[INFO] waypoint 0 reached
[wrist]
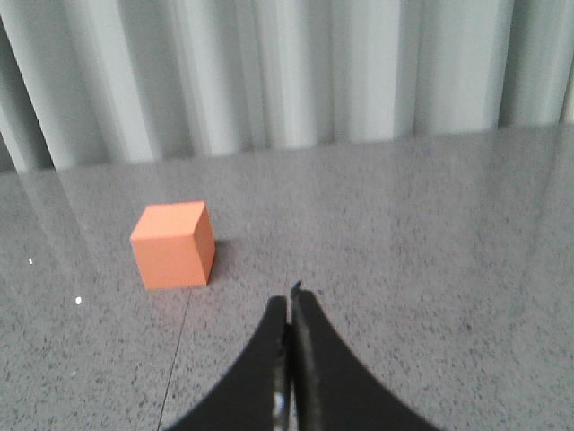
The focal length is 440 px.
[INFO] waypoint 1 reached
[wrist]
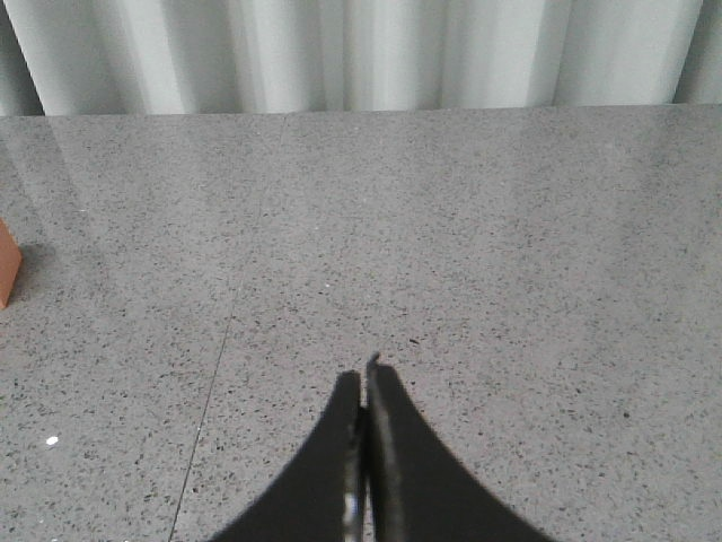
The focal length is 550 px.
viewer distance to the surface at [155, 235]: 456 millimeters
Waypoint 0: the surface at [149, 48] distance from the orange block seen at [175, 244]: 367 millimeters
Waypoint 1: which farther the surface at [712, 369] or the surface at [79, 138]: the surface at [79, 138]
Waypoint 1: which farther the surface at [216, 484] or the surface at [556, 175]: the surface at [556, 175]
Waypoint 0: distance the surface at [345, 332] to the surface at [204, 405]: 311 millimeters
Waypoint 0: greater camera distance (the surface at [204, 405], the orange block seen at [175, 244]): the orange block seen at [175, 244]
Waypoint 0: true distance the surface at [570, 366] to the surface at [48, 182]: 688 millimeters
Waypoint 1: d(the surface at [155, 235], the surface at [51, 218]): 100 millimeters
